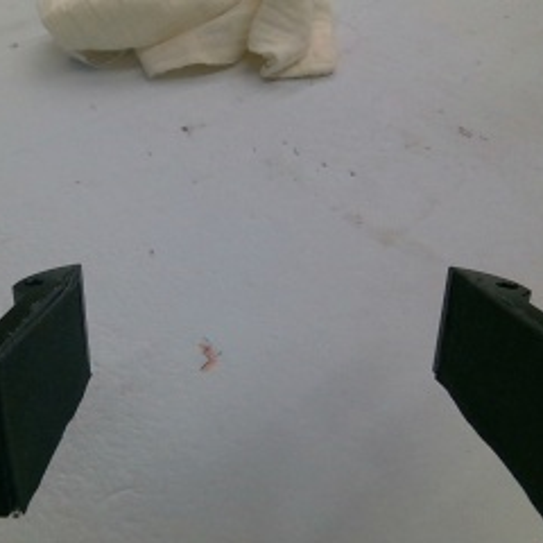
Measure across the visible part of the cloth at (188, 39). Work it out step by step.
True span ≈ 17.8 cm
Edge pixels: (55, 39), (333, 39)
Apparent span = 333 − 55 = 278 px
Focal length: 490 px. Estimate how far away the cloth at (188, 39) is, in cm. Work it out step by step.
Distance from the camera = focal length × true span / apparent span = 490 × 17.8 / 278 = 31.4 cm
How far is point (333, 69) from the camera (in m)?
0.310
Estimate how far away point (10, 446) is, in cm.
6.9
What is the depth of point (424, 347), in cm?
16.9
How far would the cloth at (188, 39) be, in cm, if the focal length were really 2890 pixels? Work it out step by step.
Distance from the camera = focal length × true span / apparent span = 2890 × 17.8 / 278 = 185.0 cm
